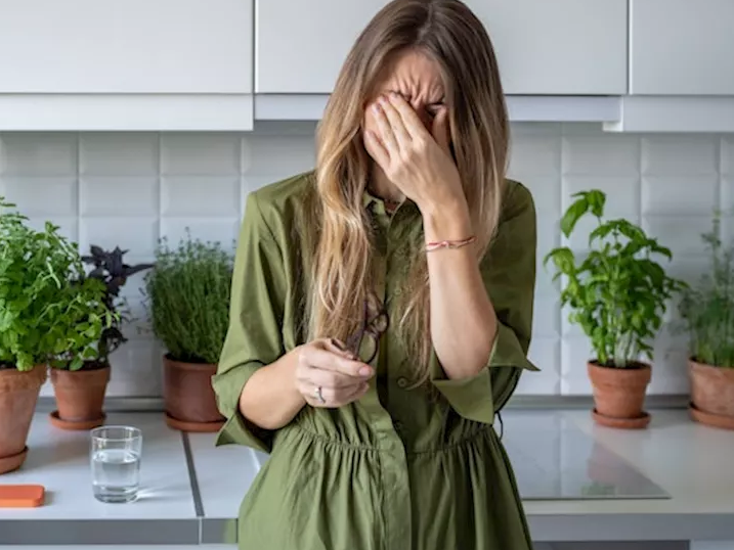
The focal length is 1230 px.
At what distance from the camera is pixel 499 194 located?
4.86 feet

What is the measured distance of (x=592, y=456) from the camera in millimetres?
2067

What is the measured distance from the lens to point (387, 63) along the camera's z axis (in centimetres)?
147

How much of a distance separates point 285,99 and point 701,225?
0.94 metres

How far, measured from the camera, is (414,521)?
1.47 m

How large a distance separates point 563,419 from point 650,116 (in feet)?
2.01

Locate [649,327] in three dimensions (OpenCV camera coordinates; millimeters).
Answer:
(555, 105, 2471)

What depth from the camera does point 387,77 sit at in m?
1.47

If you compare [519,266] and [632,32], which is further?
[632,32]

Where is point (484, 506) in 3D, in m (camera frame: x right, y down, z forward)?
(0.14, 0.28, 1.49)

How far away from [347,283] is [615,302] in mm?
971

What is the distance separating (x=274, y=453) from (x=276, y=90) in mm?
700

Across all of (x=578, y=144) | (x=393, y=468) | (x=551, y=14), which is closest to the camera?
(x=393, y=468)

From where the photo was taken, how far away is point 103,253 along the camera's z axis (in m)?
2.19

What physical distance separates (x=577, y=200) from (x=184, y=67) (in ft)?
2.73

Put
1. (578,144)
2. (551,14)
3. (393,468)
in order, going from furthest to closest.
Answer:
(578,144), (551,14), (393,468)

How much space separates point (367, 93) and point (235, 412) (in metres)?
0.42

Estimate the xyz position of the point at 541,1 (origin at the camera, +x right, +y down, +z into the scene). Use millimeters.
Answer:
(283, -447, 2050)

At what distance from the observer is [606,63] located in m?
2.07

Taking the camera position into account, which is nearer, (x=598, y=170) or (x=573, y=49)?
(x=573, y=49)

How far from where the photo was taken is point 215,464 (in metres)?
1.99

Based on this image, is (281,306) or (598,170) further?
(598,170)

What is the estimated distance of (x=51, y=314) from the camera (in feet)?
6.31
